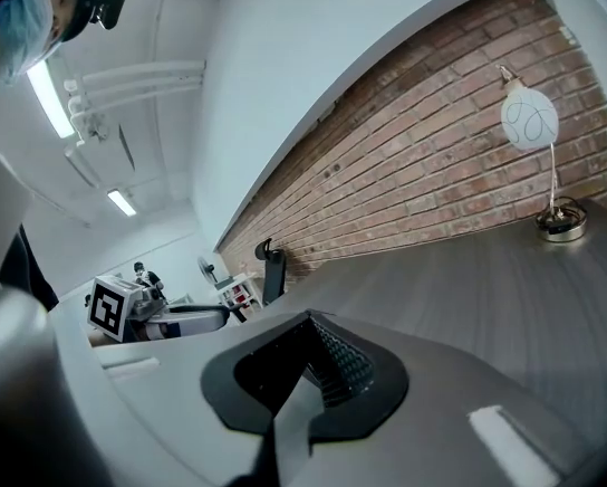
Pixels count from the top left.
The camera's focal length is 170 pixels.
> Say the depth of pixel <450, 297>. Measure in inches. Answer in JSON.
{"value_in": 11.0}
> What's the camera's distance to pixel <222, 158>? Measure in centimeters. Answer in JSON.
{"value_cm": 132.4}
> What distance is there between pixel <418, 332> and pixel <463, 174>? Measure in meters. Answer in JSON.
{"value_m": 0.488}
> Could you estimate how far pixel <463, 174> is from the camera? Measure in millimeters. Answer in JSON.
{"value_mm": 372}
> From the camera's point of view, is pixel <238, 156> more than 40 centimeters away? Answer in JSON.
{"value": true}
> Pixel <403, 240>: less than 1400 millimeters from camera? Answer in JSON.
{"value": true}
